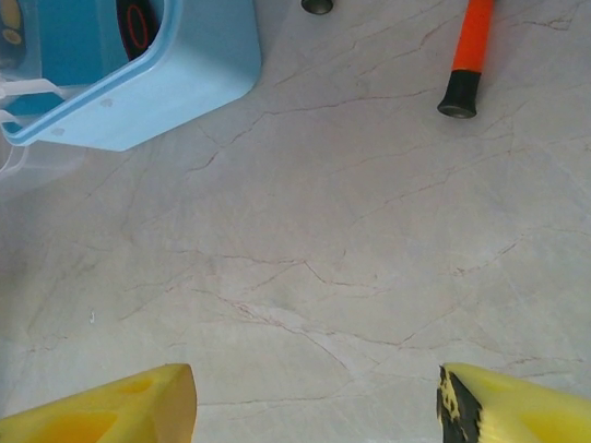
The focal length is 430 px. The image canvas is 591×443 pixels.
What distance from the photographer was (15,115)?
0.789 ft

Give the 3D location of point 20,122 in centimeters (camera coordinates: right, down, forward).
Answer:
(-15.4, -5.5, 24.3)

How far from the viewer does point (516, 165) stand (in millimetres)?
170

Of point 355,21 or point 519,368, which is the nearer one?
point 519,368

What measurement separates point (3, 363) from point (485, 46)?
0.450 meters

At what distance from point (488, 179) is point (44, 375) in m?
0.365

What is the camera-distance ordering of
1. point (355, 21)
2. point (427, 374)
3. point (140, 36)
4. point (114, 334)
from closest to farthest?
point (427, 374) < point (355, 21) < point (140, 36) < point (114, 334)

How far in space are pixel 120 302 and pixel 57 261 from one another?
0.086 metres

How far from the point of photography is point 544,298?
0.534 feet

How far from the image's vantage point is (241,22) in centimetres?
22.5

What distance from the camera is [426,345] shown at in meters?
0.187

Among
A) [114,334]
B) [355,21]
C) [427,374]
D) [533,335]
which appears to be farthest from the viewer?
[114,334]

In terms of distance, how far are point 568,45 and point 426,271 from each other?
0.106 metres

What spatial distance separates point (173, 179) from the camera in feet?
0.913

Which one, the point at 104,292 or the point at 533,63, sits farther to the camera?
the point at 104,292

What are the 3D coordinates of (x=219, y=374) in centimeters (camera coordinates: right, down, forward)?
(-4.5, 9.0, 25.1)

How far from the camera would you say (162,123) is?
0.264 m

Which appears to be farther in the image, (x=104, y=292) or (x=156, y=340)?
(x=104, y=292)

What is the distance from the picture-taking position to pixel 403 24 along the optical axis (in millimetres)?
199

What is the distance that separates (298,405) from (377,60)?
0.178 meters

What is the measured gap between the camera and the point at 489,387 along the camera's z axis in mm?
75

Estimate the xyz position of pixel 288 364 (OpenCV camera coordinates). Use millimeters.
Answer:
(-3, 76, 225)
